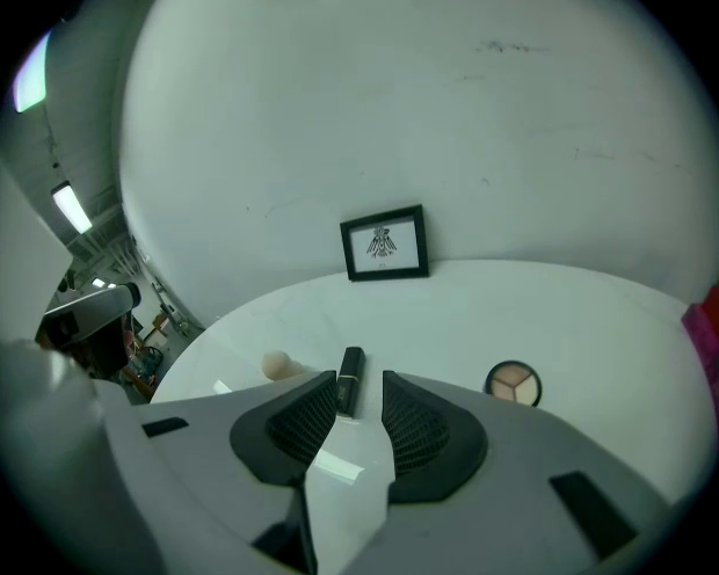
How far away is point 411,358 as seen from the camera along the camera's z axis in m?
0.182

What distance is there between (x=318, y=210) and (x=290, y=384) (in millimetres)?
324

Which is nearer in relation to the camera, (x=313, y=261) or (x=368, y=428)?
(x=368, y=428)

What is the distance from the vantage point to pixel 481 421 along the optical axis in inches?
1.99

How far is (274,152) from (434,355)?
433 millimetres

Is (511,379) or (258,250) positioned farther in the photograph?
(258,250)

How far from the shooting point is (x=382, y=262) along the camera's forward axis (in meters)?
0.311

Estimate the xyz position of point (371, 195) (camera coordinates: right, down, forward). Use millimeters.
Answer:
(21, -156, 277)

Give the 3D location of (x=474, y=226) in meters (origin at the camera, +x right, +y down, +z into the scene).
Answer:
(0.184, -0.097, 0.244)

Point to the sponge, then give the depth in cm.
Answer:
(280, 365), 17.5 cm

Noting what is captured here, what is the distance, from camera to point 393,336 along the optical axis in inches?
8.42

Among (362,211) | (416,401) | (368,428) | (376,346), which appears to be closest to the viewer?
(416,401)

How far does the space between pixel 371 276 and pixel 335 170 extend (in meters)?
0.200

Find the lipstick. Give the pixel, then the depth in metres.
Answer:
[349, 379], 0.165 metres

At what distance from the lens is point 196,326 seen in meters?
2.315

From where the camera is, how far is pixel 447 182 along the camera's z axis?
0.223 m

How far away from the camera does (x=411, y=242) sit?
27.8 cm

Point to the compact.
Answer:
(514,381)

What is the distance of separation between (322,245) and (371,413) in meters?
0.329

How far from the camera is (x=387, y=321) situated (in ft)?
0.778
